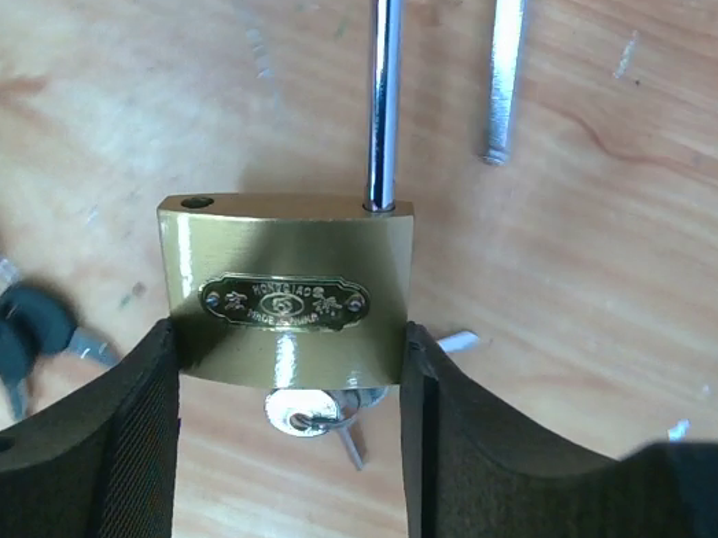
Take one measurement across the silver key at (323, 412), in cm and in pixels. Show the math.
Real span ≈ 2.7 cm
Edges: (267, 395), (355, 423)
Apparent span = √((355 - 267)² + (423 - 395)²) = 92 px
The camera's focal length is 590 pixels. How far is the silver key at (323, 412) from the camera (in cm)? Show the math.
Distance from the camera = focal length · real span / apparent span = 590 · 2.7 / 92 = 17.3 cm
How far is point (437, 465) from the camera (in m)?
0.100
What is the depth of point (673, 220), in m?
0.156
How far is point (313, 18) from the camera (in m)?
0.148
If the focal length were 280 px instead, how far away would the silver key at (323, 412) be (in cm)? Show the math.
Distance from the camera = focal length · real span / apparent span = 280 · 2.7 / 92 = 8.2 cm
